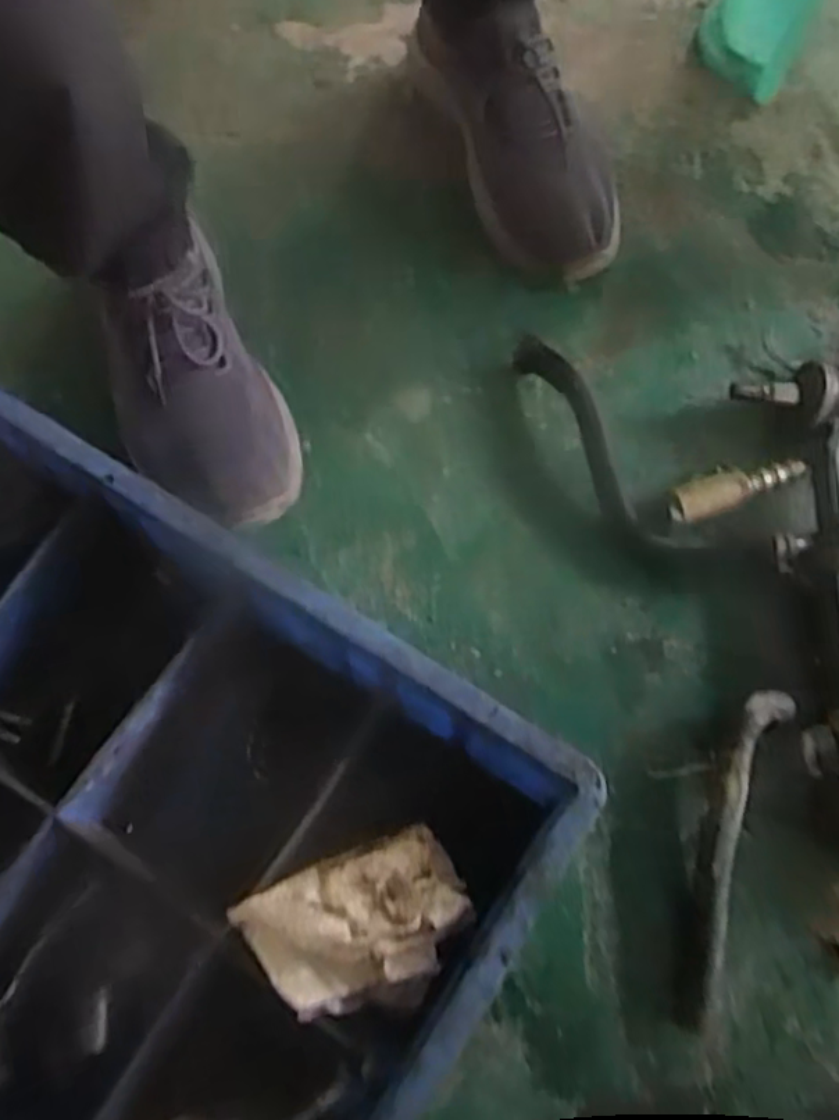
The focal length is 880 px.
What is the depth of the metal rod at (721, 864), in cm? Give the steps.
Edge pixels: (768, 691), (683, 1025)
True size ≈ 18.4 cm
Apparent size = √((768 − 683)² + (1025 − 691)²) = 345 px
Distance from the camera = focal length × true size / apparent size = 880 × 18.4 / 345 = 46.9 cm
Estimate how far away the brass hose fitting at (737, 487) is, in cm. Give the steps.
Edge pixels: (668, 510), (805, 464)
True size ≈ 9.2 cm
Apparent size = √((805 − 668)² + (510 − 464)²) = 145 px
Distance from the camera = focal length × true size / apparent size = 880 × 9.2 / 145 = 55.8 cm
